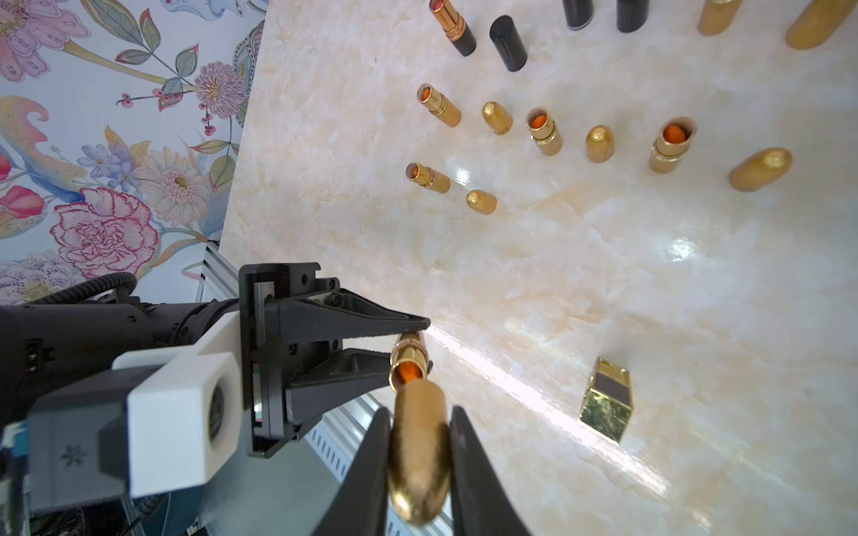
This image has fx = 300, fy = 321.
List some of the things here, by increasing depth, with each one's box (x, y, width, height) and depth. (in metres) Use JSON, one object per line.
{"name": "gold square box", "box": [579, 358, 55, 86], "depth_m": 0.175}
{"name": "black lipstick cap", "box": [490, 15, 37, 56], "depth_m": 0.244}
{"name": "black and gold lipstick", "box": [429, 0, 47, 56], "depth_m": 0.277}

